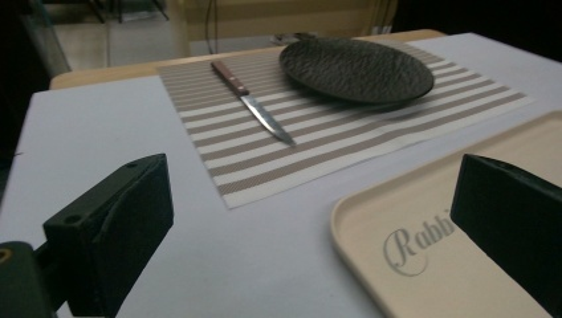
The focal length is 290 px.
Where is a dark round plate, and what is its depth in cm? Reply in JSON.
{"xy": [355, 69], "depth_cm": 41.6}
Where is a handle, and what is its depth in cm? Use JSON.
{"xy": [236, 86], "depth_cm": 35.0}
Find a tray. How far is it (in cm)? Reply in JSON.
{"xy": [428, 274], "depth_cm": 18.4}
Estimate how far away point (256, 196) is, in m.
0.229
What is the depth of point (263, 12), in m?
1.472
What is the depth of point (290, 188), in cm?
23.8
